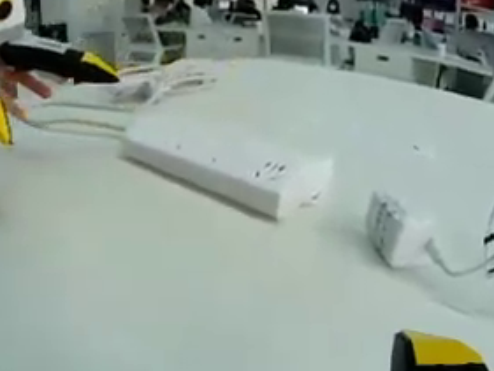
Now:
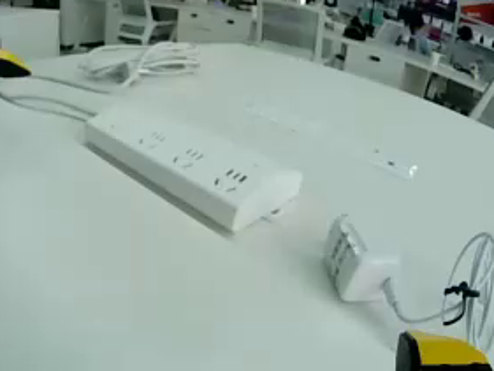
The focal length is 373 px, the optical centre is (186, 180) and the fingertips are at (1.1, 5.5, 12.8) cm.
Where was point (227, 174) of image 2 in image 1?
[266, 166]
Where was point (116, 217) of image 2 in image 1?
[165, 217]
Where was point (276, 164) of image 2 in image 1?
[308, 155]
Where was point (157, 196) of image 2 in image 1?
[200, 195]
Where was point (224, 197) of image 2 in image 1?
[265, 187]
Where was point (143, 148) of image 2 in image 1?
[181, 153]
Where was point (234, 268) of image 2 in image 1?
[280, 252]
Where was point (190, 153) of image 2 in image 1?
[224, 154]
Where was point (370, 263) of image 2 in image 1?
[412, 225]
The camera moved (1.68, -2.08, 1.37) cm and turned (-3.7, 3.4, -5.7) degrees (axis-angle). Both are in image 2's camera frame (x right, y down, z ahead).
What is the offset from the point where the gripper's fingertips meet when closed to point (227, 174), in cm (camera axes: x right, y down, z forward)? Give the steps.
Same point in image 1: (266, 166)
Lens distortion: small
Without the rotation = (266, 166) rotated by (3.7, -3.4, 5.7) degrees = (246, 149)
Parallax in y = 149 - 174 = -25 px
Pixels from centre = 149 - 180 = -31 px
Depth = (focal length * move down - pixels from centre * move ahead) / parallax = (373 * (-2.08) - (-31) * 1.37) / (-25) = (-775.84 - (-42.47)) / (-25) = -733.37 / (-25) = 29.3 cm
Right of the camera = (x - centre x) * depth / focal length = (227 - 186) * 29.3 / 373 = 3.2 cm
Down from the camera = (y - centre y) * depth / focal length = (174 - 180) * 29.3 / 373 = -0.5 cm
Offset = (right, down, depth) - fingertips = (3.2, -0.5, 29.3) - (1.1, 5.5, 12.8) = (2.1, -6.0, 16.5) cm
Would closing now pinch that exact spot? no
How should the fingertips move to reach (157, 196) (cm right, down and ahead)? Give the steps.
Same point in image 1: (200, 195)
Lens distortion: small
Without the rotation = (200, 195) rotated by (3.7, -3.4, 5.7) degrees = (178, 171)
Parallax in y = 171 - 196 = -25 px
Pixels from centre = 171 - 180 = -9 px
Depth = (focal length * move down - pixels from centre * move ahead) / parallax = (373 * (-2.08) - (-9) * 1.37) / (-25) = (-775.84 - (-12.33)) / (-25) = -763.51 / (-25) = 30.5 cm
Right of the camera = (x - centre x) * depth / focal length = (157 - 186) * 30.5 / 373 = -2.4 cm
Down from the camera = (y - centre y) * depth / focal length = (196 - 180) * 30.5 / 373 = 1.3 cm
Offset = (right, down, depth) - fingertips = (-2.4, 1.3, 30.5) - (1.1, 5.5, 12.8) = (-3.5, -4.2, 17.7) cm
Would closing now pinch that exact spot? no
